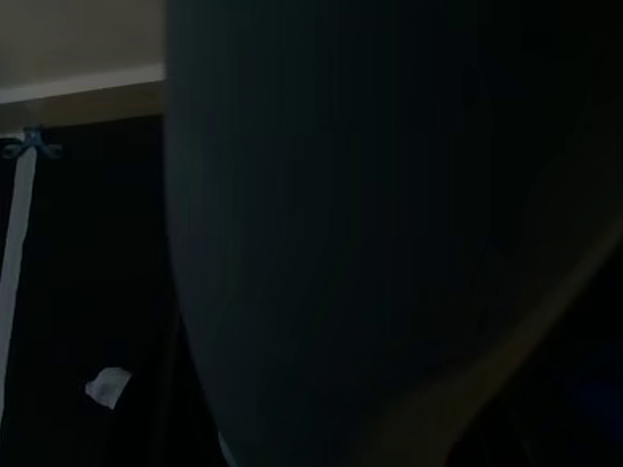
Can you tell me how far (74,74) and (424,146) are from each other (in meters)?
0.774

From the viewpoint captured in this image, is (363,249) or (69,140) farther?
(69,140)

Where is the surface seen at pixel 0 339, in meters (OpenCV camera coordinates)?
(-0.397, 0.136, 0.810)

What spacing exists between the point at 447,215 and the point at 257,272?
0.018 m

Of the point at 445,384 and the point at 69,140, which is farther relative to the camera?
the point at 69,140

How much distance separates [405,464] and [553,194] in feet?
0.108

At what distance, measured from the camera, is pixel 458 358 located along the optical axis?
0.064 metres

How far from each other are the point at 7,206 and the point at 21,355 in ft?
0.661

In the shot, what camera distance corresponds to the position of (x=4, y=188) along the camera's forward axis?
2.802ft

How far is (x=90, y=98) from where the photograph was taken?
2.578 feet

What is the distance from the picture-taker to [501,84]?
5.1 cm

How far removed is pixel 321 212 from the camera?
0.056 meters

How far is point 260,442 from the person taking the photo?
2.69 inches

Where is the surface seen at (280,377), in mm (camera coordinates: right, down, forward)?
(-3, 14, 64)

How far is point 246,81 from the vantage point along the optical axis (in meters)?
0.054

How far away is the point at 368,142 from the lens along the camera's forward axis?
53 mm

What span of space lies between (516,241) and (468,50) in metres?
0.017

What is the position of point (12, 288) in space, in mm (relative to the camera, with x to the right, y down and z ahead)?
(-389, 71, 822)

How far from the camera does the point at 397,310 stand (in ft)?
0.194
